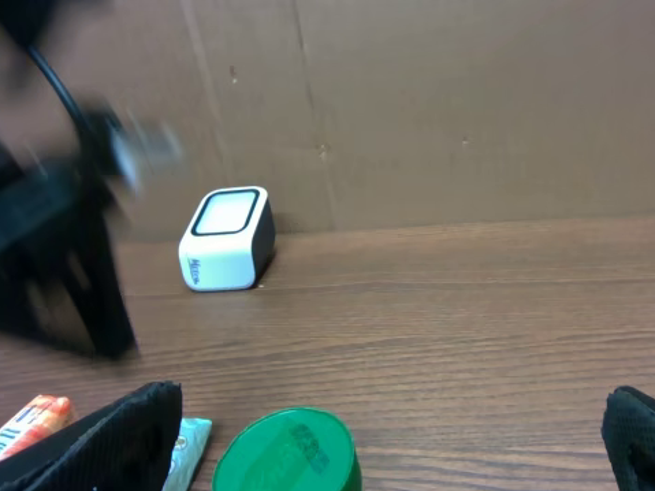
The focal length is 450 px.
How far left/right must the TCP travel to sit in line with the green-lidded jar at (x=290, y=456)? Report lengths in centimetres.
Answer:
About 4.9cm left.
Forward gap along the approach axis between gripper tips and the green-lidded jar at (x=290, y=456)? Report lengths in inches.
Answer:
Estimated 3.0in.
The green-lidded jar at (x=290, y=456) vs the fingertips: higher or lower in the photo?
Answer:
The green-lidded jar at (x=290, y=456) is lower in the photo.
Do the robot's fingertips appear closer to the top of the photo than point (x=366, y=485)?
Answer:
Yes.
